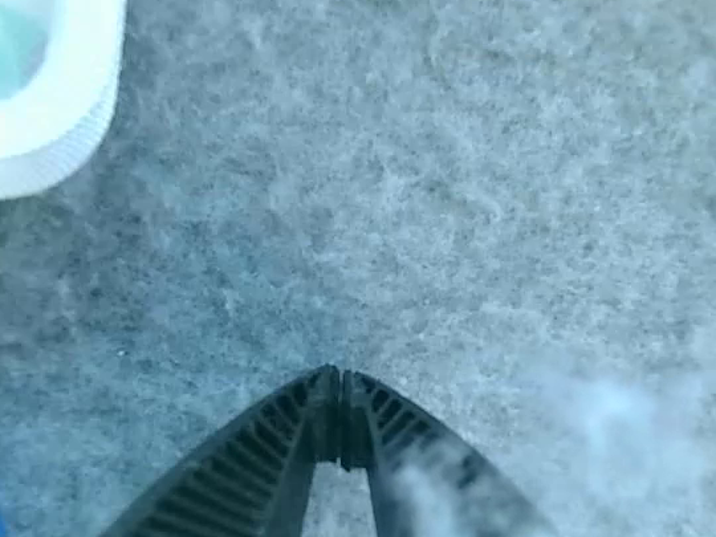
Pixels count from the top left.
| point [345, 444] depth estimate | 12 centimeters |
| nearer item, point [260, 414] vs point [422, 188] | Point [260, 414] |
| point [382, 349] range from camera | 14 centimeters |
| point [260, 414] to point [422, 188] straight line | 7 centimeters |
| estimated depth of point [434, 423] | 11 centimeters |
